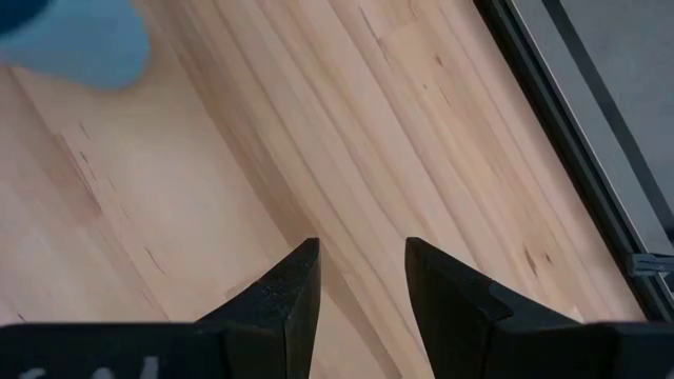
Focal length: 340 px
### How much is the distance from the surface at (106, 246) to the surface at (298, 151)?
approx. 17.2 centimetres

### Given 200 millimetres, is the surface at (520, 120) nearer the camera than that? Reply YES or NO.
NO

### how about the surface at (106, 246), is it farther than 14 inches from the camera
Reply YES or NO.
NO

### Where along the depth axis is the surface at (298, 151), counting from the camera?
approx. 30.2 centimetres

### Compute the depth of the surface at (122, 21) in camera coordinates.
approx. 22.3 centimetres

